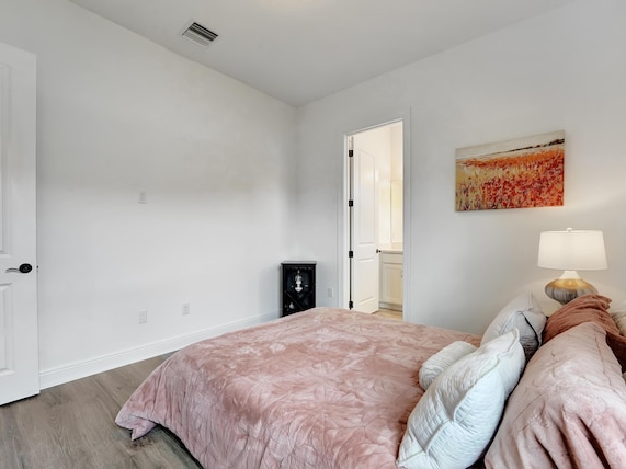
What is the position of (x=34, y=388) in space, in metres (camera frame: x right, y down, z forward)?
(-1.89, 1.05, 2.12)

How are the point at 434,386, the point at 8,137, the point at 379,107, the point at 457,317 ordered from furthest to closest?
the point at 379,107 → the point at 457,317 → the point at 8,137 → the point at 434,386

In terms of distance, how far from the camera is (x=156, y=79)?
291 cm

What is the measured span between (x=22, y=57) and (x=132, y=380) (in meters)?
2.37

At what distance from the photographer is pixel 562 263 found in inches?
78.7

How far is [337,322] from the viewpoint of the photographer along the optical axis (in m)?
2.11

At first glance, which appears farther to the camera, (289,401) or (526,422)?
(289,401)

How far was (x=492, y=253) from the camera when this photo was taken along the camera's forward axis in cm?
275

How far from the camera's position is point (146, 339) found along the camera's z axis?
2.84m

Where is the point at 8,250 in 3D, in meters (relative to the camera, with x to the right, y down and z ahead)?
(-1.99, 0.10, 2.03)

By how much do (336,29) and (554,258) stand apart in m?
2.41

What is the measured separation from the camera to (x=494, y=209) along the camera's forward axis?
2.72m

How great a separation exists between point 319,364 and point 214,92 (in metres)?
3.04

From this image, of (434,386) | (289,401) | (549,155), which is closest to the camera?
(434,386)

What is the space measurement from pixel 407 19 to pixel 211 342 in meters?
2.81

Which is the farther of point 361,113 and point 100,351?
point 361,113

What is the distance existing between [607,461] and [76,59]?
11.5 feet

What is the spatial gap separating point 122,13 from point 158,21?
27 cm

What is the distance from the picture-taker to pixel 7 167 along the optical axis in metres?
2.03

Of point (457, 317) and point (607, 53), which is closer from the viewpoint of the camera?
point (607, 53)

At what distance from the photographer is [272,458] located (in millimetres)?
1043

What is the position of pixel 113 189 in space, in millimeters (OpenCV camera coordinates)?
(-1682, -382, 2639)

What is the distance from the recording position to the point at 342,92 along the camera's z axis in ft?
12.5
